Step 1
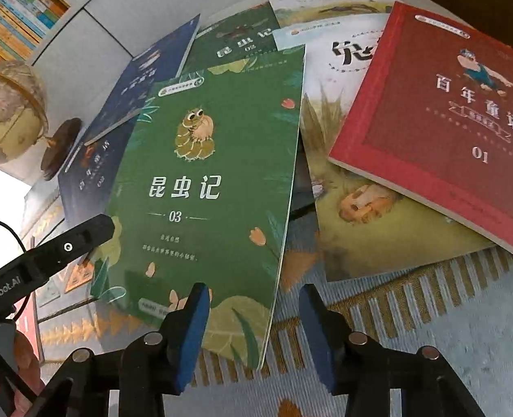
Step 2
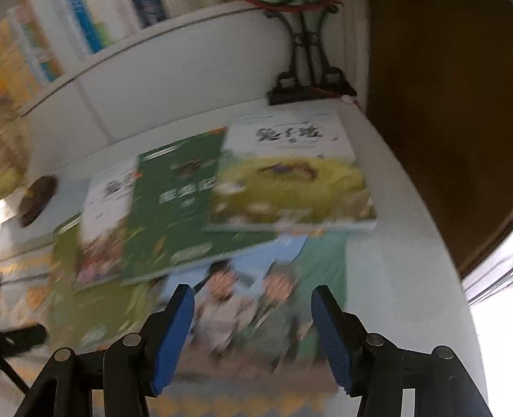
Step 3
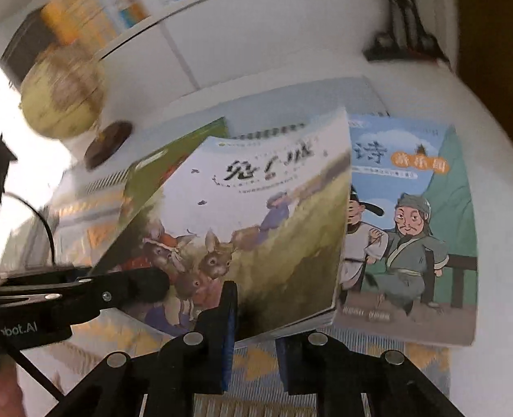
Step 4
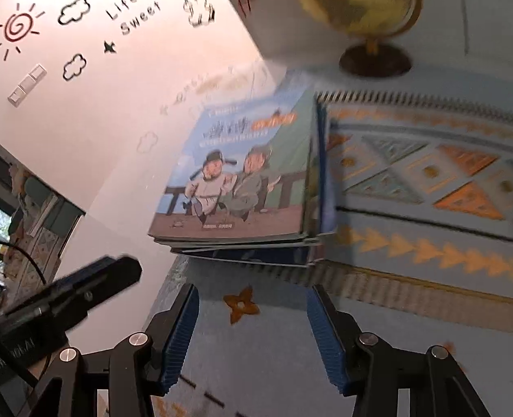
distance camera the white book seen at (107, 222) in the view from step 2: 28.5 cm.
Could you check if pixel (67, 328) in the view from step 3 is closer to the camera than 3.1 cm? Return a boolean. False
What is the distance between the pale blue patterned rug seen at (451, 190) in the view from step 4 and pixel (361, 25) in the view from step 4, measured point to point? 25.2 cm.
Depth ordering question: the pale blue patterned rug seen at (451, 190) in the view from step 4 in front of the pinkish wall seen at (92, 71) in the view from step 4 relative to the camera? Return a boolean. True
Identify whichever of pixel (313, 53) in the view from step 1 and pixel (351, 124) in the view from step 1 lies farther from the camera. Pixel (313, 53) in the view from step 1.
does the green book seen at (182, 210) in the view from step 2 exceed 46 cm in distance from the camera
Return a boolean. False
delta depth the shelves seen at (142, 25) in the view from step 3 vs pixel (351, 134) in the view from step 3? 10.7 cm.
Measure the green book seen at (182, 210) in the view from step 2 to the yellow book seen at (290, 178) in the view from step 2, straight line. 11.9 cm.
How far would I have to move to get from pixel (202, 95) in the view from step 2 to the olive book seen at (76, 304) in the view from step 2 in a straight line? 38.0 cm.
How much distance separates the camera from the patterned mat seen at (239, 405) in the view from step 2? 14.8 cm.
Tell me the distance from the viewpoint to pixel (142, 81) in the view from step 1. 27.7 cm.
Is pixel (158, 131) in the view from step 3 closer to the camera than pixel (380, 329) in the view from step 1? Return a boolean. False
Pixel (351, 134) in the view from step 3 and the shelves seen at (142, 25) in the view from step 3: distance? 41.9 cm.
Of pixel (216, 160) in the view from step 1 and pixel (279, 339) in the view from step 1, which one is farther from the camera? Pixel (216, 160) in the view from step 1.
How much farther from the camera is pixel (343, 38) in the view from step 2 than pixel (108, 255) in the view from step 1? 15.8 cm.
